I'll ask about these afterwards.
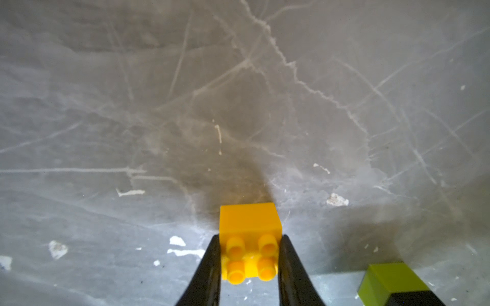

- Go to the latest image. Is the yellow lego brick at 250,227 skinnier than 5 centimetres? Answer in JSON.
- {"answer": true}
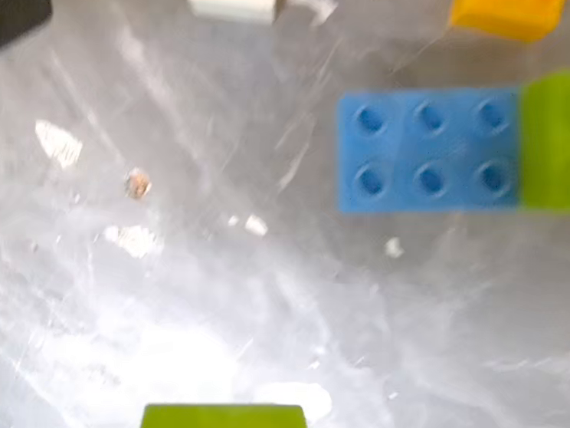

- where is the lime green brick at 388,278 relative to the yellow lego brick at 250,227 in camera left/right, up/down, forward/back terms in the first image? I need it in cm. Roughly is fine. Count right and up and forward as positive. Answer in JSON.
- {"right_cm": 10, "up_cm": -5, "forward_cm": 3}
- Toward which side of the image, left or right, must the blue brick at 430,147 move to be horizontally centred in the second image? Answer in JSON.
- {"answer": "left"}
